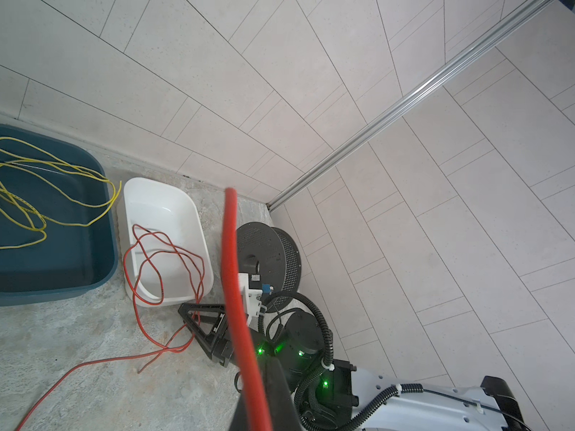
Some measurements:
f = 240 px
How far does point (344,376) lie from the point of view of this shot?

The camera is 358 millimetres from point (344,376).

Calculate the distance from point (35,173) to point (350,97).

The distance is about 753 millimetres.

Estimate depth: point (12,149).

I'd say 316 millimetres.

